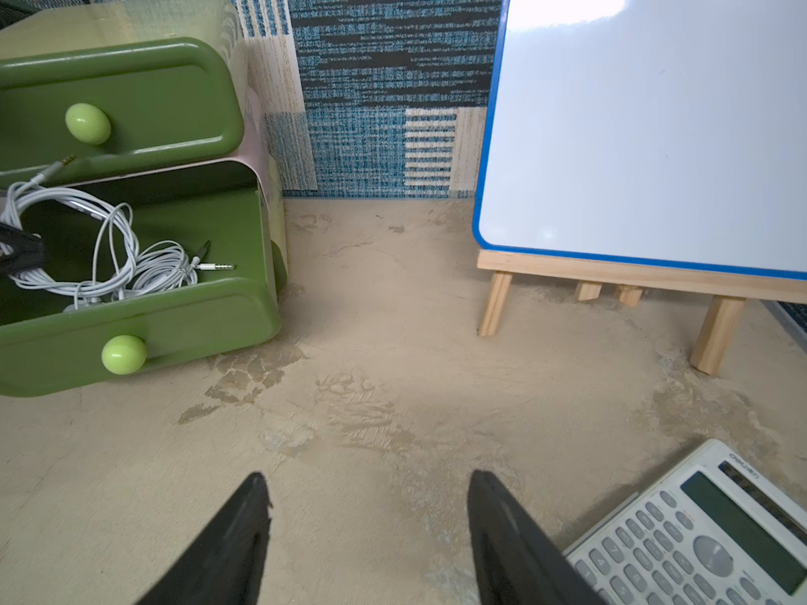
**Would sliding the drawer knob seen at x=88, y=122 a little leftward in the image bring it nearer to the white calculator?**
no

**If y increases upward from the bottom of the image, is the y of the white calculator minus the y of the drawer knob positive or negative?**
negative

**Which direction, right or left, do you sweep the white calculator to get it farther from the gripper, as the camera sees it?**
right

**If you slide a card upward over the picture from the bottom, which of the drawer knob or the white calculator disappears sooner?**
the white calculator

